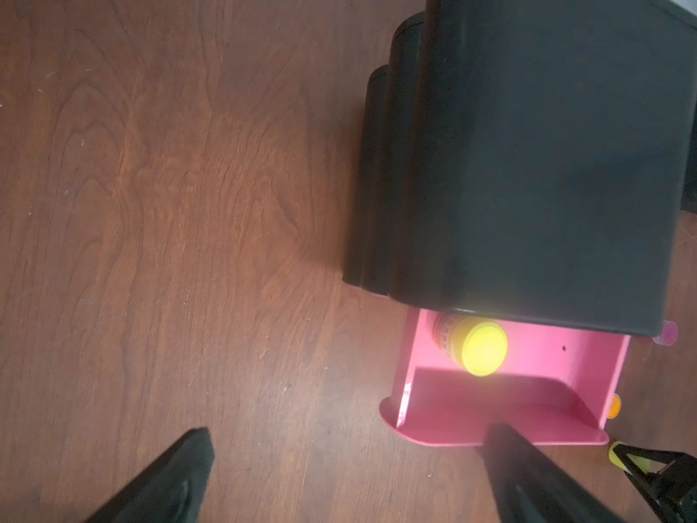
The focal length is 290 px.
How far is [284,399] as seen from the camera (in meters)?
0.31

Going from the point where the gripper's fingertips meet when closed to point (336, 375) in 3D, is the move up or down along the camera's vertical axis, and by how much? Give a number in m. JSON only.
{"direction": "down", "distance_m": 0.066}

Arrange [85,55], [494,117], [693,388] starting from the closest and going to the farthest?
[494,117] → [85,55] → [693,388]

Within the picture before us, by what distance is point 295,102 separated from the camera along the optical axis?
1.004 feet

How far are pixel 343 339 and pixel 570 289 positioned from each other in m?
0.22

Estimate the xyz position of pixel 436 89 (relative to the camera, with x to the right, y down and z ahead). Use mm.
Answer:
(49, -89, 164)

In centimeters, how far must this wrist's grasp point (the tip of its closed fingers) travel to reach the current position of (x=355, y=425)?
26.7

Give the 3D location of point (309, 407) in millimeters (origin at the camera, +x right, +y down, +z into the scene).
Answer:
(-42, 149, 317)

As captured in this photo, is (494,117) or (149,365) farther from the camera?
(149,365)

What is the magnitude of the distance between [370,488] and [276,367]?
180 mm

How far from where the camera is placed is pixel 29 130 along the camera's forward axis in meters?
0.25

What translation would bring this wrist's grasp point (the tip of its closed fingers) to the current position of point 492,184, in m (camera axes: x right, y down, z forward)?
(0.073, -0.090, 0.058)

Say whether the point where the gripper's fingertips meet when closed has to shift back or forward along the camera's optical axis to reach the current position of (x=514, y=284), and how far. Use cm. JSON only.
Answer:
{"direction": "forward", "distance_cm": 6.2}

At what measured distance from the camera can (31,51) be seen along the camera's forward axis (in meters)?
0.25

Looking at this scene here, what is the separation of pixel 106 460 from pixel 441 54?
406 millimetres

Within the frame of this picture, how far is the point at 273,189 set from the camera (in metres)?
0.30

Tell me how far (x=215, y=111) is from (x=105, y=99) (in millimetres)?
90

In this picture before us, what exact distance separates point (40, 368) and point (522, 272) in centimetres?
38.4

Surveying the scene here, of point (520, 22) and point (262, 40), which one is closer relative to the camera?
point (520, 22)

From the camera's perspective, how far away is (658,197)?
0.18m

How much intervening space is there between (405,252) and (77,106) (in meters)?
0.31

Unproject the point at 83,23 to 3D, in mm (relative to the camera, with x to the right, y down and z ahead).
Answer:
(-228, -192, 259)

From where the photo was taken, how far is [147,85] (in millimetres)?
271

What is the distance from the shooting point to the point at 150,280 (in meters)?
0.28

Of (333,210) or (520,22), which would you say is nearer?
(520,22)

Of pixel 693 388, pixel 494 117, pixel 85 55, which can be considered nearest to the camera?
pixel 494 117

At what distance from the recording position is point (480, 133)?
0.15m
